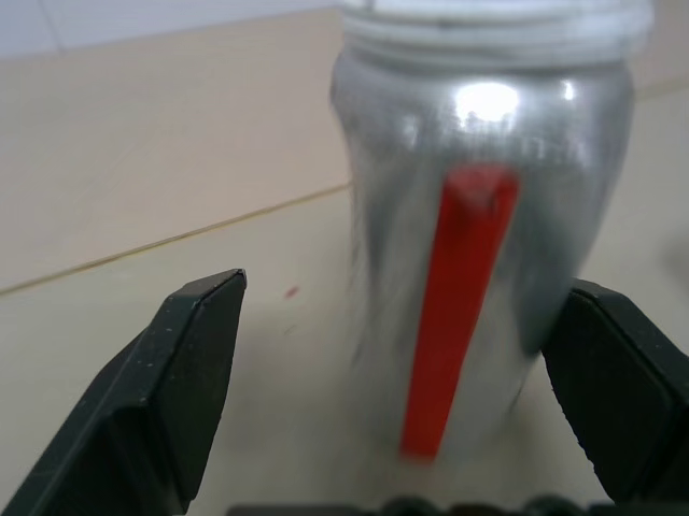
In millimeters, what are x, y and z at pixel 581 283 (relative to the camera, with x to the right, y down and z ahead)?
(46, 5, 81)

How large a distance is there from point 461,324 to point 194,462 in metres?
0.049

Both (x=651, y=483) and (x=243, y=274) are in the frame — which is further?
(x=243, y=274)

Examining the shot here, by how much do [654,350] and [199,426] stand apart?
0.242ft

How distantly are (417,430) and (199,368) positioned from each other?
49mm

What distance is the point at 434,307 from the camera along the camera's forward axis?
68mm

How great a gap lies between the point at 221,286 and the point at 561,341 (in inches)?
2.66

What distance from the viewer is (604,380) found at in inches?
2.81

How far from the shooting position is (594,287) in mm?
79

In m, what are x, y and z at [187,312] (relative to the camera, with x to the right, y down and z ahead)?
(-0.026, 0.009, 0.072)

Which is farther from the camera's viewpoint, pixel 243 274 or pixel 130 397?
pixel 243 274

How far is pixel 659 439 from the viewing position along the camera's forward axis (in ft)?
0.200

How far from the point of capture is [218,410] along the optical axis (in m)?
0.080

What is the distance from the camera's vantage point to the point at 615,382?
6.9cm

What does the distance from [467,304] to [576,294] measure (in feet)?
0.091

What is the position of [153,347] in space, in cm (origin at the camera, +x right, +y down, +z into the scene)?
(-2.9, 1.4, 6.5)

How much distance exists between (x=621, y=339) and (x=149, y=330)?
7.7cm

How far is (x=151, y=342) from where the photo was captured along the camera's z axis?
0.066 m

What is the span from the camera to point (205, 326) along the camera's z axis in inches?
2.93

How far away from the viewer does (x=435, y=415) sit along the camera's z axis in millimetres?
86
